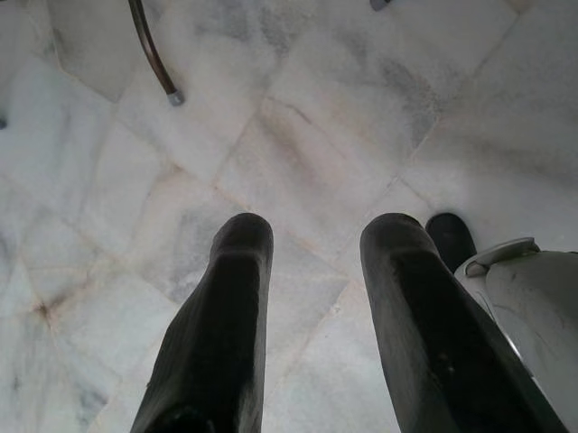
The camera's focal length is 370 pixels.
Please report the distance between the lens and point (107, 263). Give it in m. About 0.743m.
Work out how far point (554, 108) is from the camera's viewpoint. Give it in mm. Close to 528mm.
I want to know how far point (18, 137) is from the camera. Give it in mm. Roughly 800mm.
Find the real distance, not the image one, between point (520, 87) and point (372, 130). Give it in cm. That's roughly 21.7cm.
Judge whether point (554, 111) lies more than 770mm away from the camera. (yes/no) no
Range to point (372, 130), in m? Close to 0.592m.
